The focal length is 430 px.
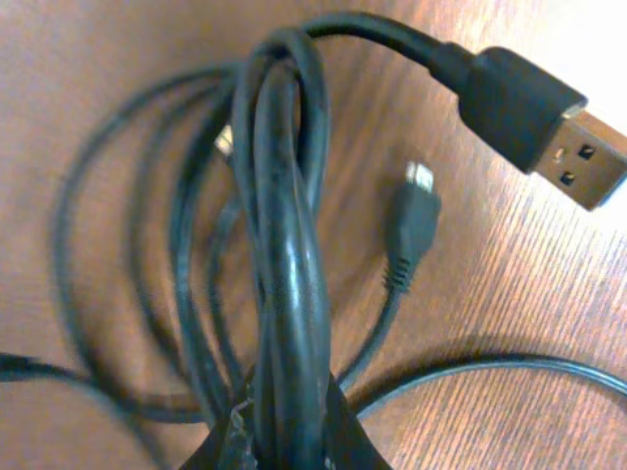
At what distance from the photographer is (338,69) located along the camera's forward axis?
0.622 feet

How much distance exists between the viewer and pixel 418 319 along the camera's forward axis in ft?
0.570

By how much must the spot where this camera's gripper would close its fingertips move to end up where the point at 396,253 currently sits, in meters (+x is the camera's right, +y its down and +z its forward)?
(0.038, -0.026, 0.079)

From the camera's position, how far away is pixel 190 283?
0.620ft

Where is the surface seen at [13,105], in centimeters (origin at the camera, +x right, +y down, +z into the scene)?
(-15.8, -6.8, 21.5)

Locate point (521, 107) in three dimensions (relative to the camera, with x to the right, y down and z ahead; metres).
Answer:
(0.047, -0.029, 0.096)

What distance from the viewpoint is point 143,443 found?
0.608ft

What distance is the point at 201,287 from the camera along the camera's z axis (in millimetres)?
188

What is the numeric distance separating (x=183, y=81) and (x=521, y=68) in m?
0.155

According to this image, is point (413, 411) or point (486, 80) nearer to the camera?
point (486, 80)

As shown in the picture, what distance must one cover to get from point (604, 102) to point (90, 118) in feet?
0.754

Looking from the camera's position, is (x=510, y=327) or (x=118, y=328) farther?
(x=118, y=328)

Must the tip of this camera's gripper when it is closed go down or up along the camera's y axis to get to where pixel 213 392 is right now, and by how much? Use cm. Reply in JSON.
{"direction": "down", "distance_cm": 3.3}

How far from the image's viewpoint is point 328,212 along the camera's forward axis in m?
0.184

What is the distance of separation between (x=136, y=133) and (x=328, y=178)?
9.7 cm

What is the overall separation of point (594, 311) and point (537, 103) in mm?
109

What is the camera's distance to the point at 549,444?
0.532 feet

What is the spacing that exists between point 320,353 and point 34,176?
0.688 feet

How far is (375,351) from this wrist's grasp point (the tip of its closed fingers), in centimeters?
8.6

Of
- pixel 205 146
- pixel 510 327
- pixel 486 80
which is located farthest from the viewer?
pixel 205 146

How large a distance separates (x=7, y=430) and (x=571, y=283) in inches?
10.23

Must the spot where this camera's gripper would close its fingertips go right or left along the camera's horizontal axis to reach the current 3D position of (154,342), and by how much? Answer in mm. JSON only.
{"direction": "left", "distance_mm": 67}

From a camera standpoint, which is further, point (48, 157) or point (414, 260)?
point (48, 157)

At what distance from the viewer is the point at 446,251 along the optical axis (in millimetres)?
175

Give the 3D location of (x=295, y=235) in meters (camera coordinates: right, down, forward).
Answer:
(-0.003, 0.000, 0.062)

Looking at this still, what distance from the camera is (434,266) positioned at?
17.5 cm

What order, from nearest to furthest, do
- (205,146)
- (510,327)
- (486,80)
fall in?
(486,80) < (510,327) < (205,146)
